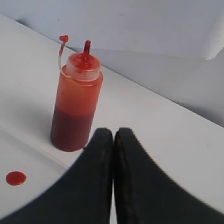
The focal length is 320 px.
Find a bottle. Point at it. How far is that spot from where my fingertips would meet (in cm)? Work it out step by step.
Where the fingertips would meet: at (112, 168), depth ≈ 12.0 cm
Bottle: at (76, 103), depth ≈ 50.3 cm
Forward = object depth − fingertip depth = 50.3 − 12.0 = 38.3 cm
Right of the fingertips ≈ -5.2 cm
Down from the fingertips ≈ 0.6 cm
Distance = √(forward² + right² + down²) = √(38.3² + (-5.2)² + 0.6²) = 38.7 cm
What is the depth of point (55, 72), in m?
0.76
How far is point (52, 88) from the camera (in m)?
0.70
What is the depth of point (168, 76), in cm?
74.5
